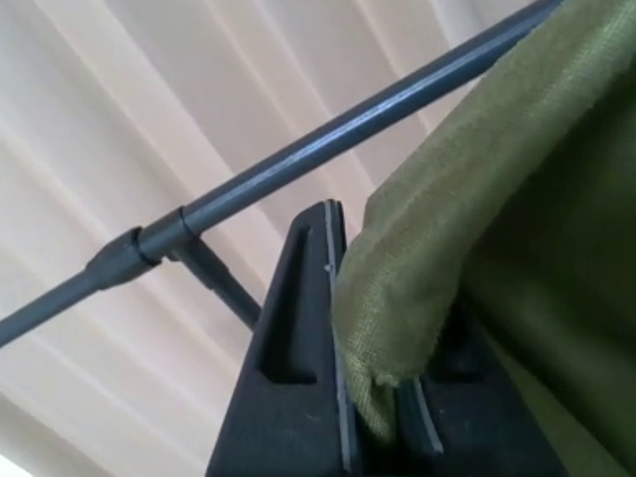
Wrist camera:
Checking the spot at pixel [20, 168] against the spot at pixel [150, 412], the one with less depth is the spot at pixel [20, 168].
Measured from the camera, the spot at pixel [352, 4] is 0.629 m away.
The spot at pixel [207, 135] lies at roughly 0.733 m from the camera.
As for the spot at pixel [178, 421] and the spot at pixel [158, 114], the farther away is the spot at pixel [178, 421].
